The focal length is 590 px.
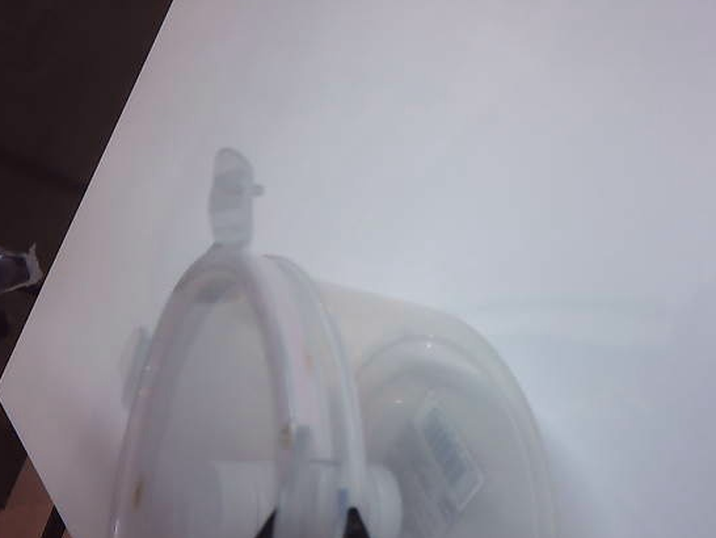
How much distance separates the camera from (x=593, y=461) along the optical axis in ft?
0.598

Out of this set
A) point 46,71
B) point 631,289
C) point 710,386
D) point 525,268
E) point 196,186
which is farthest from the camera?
point 46,71

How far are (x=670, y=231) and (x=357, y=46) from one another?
0.782 ft

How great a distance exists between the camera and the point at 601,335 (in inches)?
7.65

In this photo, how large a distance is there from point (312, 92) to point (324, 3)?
0.076m

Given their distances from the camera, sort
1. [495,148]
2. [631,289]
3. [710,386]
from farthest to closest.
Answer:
[495,148], [631,289], [710,386]

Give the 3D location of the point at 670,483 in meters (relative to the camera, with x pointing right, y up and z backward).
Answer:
(0.088, -0.060, -0.165)

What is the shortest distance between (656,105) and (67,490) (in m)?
0.458

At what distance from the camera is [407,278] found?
26.8 centimetres

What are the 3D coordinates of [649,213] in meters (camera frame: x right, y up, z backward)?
(0.097, 0.018, -0.197)

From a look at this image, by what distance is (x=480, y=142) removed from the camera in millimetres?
264

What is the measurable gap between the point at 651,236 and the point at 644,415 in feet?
0.190

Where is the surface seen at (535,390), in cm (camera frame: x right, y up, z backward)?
(6.1, -4.2, -20.4)

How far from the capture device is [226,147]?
1.500 feet

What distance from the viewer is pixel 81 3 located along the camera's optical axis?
178.0 cm

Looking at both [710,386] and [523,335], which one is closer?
[710,386]

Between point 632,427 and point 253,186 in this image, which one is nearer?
point 632,427

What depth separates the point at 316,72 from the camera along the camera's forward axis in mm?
394

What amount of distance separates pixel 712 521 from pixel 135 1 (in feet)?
6.835

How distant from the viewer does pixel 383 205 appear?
298 millimetres

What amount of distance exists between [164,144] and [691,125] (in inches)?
18.21

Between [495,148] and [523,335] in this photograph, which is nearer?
[523,335]

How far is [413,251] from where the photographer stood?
27.1 centimetres
